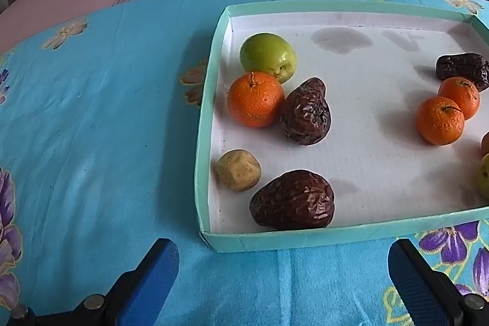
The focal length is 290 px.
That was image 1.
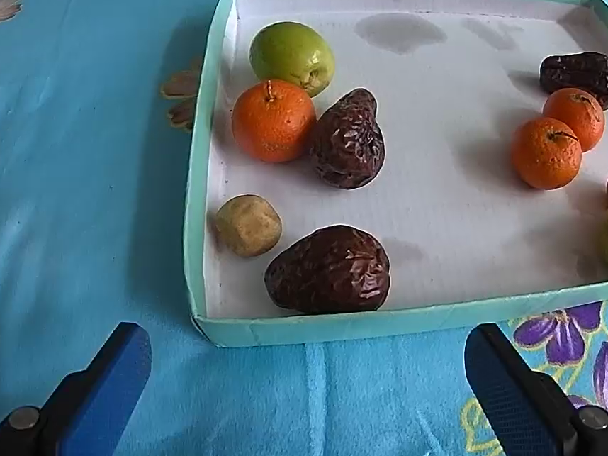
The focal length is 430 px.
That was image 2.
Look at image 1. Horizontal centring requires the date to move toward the left.
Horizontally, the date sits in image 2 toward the right.
